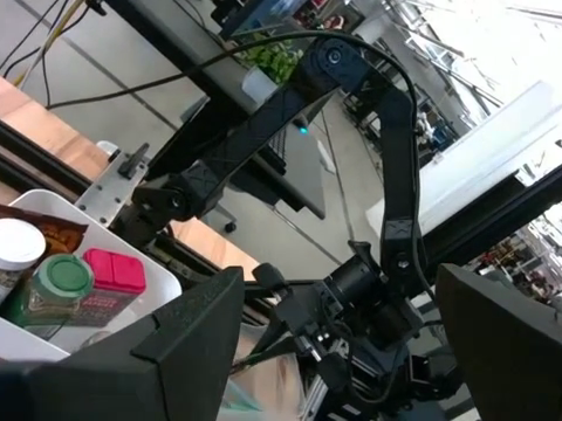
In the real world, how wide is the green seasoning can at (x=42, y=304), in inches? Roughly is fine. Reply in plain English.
A grasp on the green seasoning can at (x=42, y=304) requires a jaw opening of about 2 inches.
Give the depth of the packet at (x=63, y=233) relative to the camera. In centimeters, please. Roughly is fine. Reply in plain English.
The estimated depth of the packet at (x=63, y=233) from the camera is 35 centimeters.
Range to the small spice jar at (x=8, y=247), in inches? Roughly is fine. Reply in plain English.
The small spice jar at (x=8, y=247) sits 12 inches from the camera.
